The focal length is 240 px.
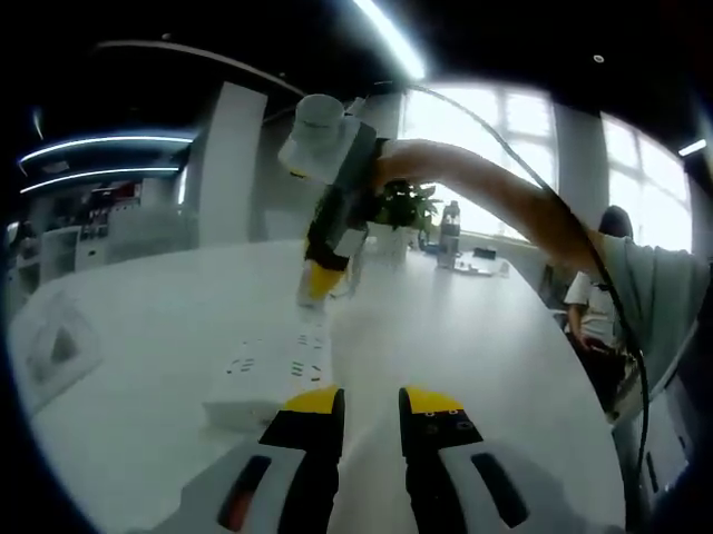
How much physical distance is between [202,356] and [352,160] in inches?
9.25

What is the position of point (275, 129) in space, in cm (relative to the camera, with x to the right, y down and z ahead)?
(-129.6, -216.1, 275.4)

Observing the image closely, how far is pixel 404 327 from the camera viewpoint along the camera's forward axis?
0.319 m

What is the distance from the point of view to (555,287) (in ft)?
5.193

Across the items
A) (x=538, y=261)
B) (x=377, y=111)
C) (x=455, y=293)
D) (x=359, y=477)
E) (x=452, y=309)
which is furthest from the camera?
(x=377, y=111)

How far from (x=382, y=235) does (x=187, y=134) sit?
3.341 metres

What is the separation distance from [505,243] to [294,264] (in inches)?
81.56

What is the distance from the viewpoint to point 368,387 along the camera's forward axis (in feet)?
0.632

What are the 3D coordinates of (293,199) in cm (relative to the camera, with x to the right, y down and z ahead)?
(-93.2, -102.8, 286.3)

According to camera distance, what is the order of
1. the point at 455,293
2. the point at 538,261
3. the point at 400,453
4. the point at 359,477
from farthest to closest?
1. the point at 538,261
2. the point at 455,293
3. the point at 400,453
4. the point at 359,477

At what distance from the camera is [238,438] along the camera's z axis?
0.370 feet

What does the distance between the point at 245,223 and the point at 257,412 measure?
3046mm

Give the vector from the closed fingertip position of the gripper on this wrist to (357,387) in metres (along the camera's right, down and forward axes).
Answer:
(-0.005, 0.045, 0.067)

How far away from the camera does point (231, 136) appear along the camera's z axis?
2.108 meters

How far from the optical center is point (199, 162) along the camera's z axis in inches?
78.14

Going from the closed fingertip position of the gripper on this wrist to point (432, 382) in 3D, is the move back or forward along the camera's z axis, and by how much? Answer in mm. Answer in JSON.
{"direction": "forward", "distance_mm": 81}

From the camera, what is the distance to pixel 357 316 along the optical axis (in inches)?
13.35

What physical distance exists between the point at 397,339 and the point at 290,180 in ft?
10.069

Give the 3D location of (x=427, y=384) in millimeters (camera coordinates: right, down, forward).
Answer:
(58, 99, 202)

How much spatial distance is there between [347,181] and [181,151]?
13.963 feet

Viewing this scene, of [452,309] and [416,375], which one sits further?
[452,309]

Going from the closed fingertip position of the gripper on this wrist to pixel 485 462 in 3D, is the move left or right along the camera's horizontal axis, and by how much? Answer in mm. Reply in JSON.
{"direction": "right", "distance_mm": 38}

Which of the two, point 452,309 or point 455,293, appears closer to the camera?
point 452,309

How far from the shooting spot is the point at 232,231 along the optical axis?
8.341 ft

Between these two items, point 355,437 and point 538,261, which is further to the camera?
point 538,261

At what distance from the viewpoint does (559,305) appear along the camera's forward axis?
151.9cm

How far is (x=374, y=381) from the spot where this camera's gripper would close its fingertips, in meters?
0.090
